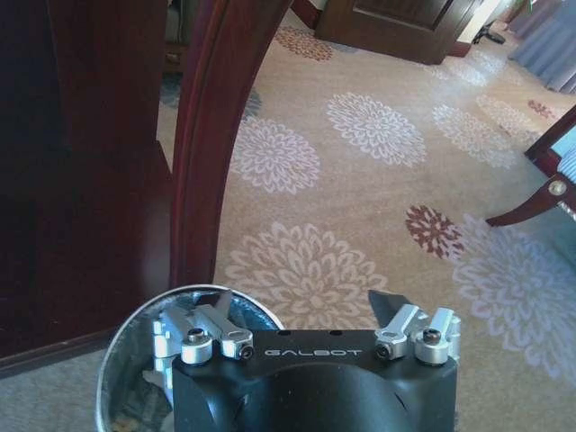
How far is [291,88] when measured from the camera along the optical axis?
1.37 metres

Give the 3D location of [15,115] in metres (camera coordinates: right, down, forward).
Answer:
(-0.499, -0.191, 0.649)

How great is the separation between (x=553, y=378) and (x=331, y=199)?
742 mm

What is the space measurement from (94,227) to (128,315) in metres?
0.19

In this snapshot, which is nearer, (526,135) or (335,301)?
(335,301)

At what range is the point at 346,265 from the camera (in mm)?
905

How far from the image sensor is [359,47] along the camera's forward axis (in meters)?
1.86

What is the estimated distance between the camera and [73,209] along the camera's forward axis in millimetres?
665

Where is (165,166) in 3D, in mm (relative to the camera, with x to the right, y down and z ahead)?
(-274, -121, 812)

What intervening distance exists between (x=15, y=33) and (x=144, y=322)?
1.667ft

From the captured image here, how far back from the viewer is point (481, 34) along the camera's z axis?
2.66 m

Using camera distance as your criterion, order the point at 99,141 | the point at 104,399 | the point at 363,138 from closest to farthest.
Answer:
the point at 104,399 → the point at 99,141 → the point at 363,138

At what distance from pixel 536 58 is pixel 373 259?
2.84 m

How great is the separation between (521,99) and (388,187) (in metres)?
1.75

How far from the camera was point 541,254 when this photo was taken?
1.23 m

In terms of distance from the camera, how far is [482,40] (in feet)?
9.43

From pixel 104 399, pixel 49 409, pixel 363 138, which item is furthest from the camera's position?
pixel 363 138

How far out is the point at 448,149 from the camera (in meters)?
1.49

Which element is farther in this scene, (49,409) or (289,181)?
(289,181)

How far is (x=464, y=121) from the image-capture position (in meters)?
1.74

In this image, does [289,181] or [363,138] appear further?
[363,138]

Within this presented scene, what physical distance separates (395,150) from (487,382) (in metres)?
0.83

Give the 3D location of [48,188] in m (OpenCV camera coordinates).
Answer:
(-0.454, -0.057, 0.672)
